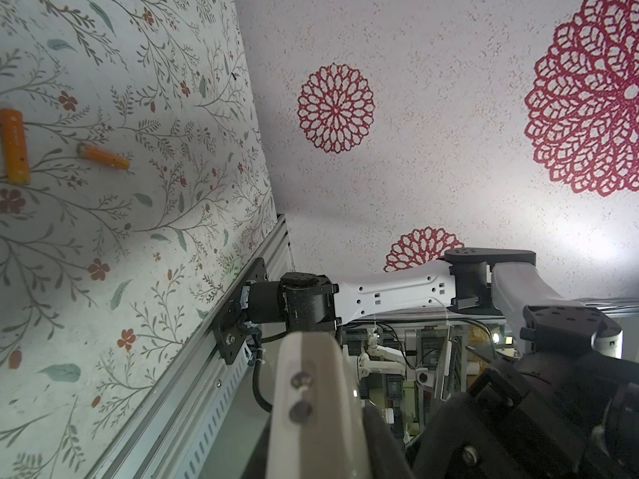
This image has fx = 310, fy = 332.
measured distance the surface at (309, 208) to the surface at (592, 294): 730 millimetres
measured distance the surface at (615, 74) to the surface at (373, 457): 845 millimetres
measured distance the surface at (200, 457) to the surface at (454, 133): 698 millimetres
